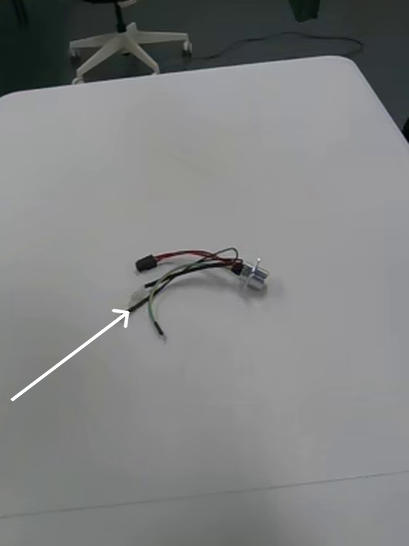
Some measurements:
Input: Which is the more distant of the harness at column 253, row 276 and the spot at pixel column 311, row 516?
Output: harness at column 253, row 276
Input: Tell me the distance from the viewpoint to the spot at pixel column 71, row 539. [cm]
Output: 46.5
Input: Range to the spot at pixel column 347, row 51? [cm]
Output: 292.8
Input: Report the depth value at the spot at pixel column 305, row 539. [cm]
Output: 44.8
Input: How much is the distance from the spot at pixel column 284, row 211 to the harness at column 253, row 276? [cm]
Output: 15.3
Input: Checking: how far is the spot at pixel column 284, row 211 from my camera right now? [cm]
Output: 77.0
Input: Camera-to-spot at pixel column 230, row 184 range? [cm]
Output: 82.6
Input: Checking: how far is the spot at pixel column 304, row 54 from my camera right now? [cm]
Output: 292.0
